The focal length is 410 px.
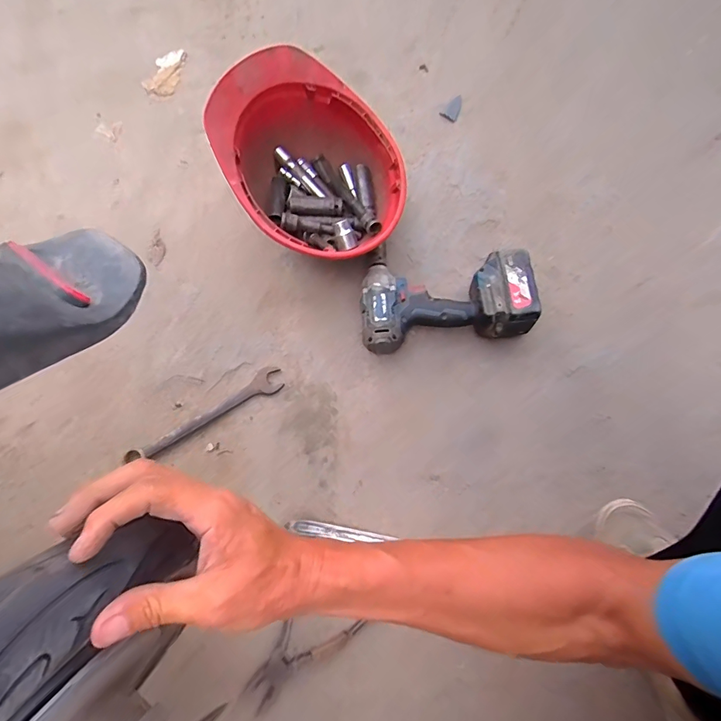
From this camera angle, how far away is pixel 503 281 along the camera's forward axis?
22.31 inches

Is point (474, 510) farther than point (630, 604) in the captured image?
Yes

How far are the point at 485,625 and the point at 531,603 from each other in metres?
0.037

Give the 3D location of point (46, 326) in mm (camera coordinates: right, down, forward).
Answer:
(-222, -24, 294)

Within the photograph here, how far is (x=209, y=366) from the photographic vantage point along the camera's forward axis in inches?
24.60

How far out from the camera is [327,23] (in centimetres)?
80.7

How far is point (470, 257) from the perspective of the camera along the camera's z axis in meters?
0.665

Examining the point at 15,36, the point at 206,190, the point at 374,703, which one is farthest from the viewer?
the point at 15,36

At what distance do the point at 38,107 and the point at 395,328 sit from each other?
2.634ft

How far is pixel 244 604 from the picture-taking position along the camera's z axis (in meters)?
0.251

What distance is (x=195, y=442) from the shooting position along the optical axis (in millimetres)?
591

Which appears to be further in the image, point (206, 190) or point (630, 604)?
point (206, 190)

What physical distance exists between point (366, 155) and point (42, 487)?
0.664 metres

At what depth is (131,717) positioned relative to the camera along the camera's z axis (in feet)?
1.073

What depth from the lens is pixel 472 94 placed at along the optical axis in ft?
2.972

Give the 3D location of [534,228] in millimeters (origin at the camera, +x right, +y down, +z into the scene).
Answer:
(423, -321, 1008)

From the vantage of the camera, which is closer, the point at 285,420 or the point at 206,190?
the point at 285,420

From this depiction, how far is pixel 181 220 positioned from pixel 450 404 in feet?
1.758

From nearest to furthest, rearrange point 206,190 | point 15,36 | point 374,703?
point 374,703, point 206,190, point 15,36

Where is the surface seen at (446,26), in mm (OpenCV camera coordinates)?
(167, -652, 809)

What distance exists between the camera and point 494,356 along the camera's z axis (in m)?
0.609

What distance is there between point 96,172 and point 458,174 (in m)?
0.628

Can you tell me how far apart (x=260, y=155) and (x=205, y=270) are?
0.651ft
